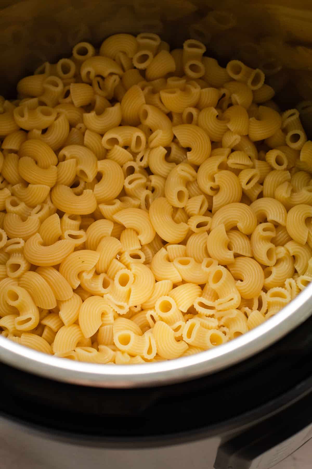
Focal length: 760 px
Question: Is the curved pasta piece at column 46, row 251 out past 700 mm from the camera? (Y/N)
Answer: N

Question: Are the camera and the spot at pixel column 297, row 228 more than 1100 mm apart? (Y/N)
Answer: N

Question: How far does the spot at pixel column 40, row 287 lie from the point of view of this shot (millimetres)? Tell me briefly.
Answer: 413 mm.

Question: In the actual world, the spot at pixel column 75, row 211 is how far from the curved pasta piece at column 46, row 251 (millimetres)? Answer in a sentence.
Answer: That's roughly 33 mm.

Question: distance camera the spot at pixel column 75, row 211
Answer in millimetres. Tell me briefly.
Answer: 441 mm from the camera.

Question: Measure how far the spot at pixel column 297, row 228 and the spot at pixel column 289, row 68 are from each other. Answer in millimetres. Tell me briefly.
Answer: Around 98 mm.

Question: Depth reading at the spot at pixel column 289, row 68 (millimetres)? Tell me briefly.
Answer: Depth: 453 mm.

